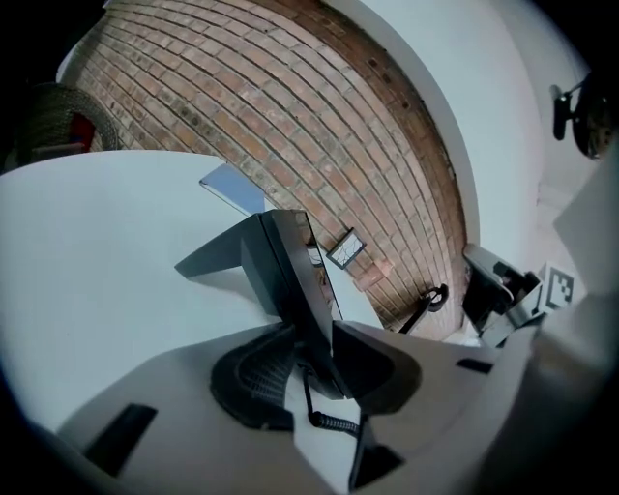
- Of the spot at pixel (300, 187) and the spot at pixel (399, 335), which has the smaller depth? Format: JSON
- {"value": "spot at pixel (399, 335)"}
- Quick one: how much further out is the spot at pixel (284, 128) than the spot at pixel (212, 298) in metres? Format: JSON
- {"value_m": 0.254}
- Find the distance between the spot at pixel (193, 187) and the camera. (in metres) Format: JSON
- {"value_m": 0.185}
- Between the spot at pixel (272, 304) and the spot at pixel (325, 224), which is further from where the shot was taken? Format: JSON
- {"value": "spot at pixel (325, 224)"}
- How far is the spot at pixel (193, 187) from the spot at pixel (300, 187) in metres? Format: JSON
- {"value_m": 0.327}
